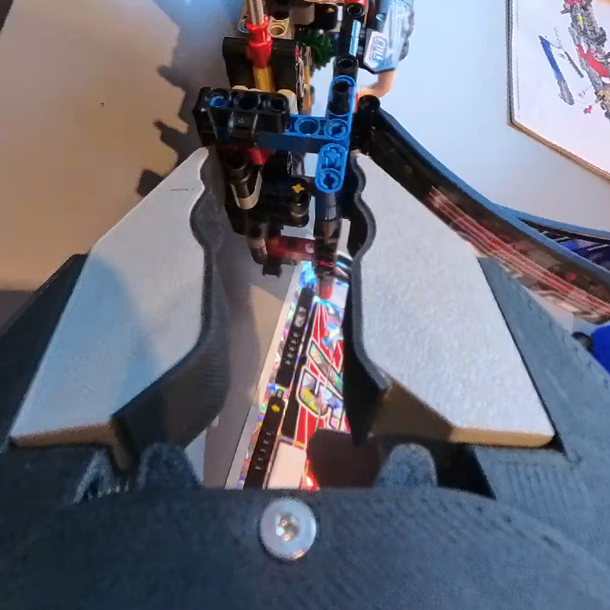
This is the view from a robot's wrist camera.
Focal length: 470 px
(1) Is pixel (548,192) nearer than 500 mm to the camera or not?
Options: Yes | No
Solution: Yes
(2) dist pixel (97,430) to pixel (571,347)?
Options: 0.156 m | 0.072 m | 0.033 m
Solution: 0.072 m
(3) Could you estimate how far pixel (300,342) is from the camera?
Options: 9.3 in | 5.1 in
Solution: 9.3 in
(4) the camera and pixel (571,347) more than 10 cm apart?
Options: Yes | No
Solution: No
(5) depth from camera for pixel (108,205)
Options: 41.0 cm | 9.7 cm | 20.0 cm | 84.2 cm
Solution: 20.0 cm
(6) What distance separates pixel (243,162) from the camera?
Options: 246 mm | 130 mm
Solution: 130 mm
